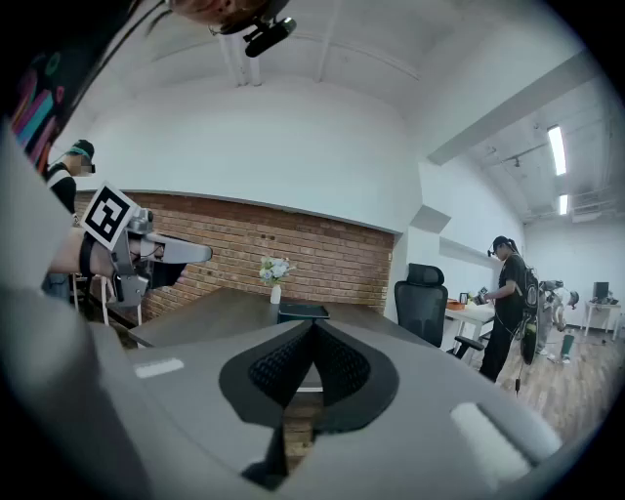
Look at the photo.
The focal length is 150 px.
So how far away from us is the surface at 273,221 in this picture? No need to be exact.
1100 millimetres

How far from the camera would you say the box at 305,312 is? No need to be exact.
675 millimetres

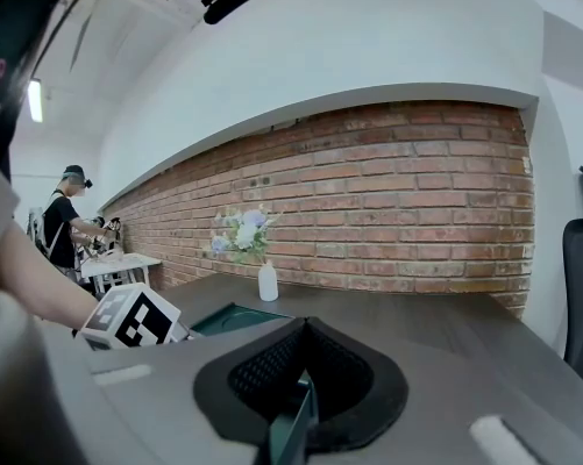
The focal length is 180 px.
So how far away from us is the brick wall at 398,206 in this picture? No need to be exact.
509 millimetres

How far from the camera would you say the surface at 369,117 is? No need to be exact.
523 millimetres

